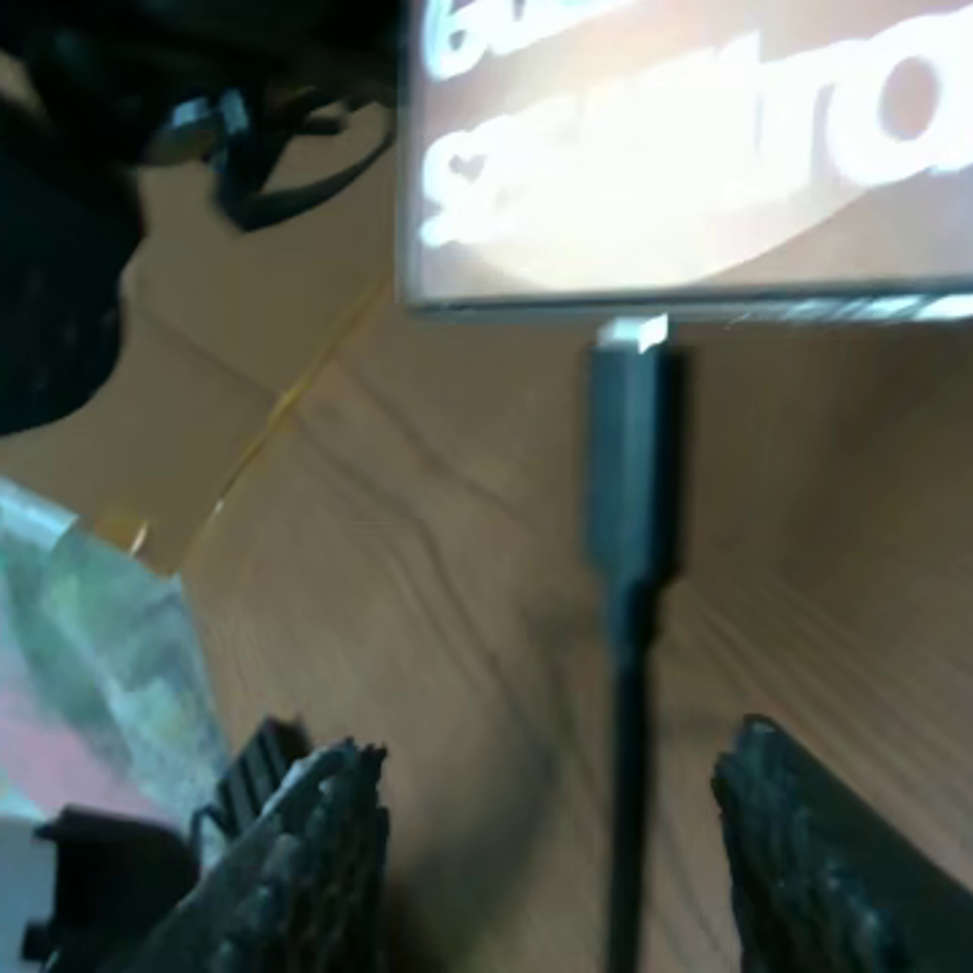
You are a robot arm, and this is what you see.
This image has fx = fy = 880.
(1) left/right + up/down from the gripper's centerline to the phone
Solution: 2.0 cm to the right and 6.6 cm up
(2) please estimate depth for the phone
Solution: about 6.4 cm
